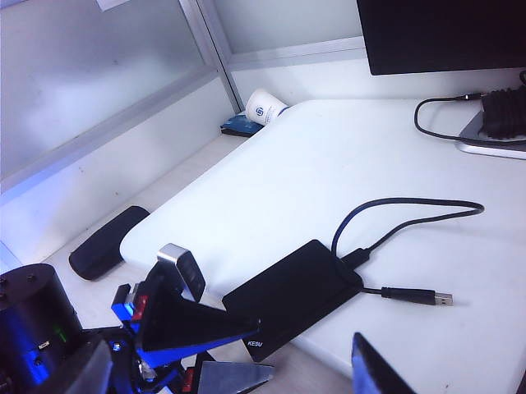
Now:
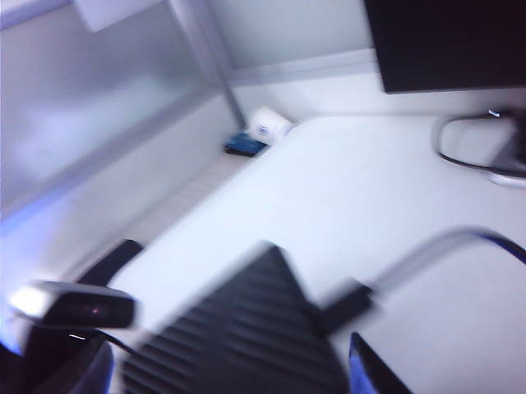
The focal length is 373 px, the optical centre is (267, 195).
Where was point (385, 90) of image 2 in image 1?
[371, 72]
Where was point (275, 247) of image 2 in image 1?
moved
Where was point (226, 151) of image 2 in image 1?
[221, 131]
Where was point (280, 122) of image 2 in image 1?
[275, 104]
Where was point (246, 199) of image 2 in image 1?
[245, 169]
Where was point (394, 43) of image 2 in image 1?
[383, 29]
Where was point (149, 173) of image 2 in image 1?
[150, 148]
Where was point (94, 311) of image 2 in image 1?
moved
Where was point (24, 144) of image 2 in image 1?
[35, 113]
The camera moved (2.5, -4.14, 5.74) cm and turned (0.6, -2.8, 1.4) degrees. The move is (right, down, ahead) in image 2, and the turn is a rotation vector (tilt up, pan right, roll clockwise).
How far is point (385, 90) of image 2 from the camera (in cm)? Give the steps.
Same point in image 1: (371, 72)
Lens distortion: small
Corrected for the turn = (371, 72) rotated by (-0.6, 2.8, -1.4) degrees = (387, 72)
Shift in y = 72 - 90 = -18 px
Pixels from centre = 72 - 195 = -123 px
Depth = (focal length * move down - pixels from centre * move ahead) / shift = (373 * (-4.14) - (-123) * 5.74) / (-18) = (-1544.22 - (-706.02)) / (-18) = -838.2 / (-18) = 46.6 cm
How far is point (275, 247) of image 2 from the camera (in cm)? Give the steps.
Same point in image 1: it moved, so can't triangulate
Depth by eye: about 19.8 cm
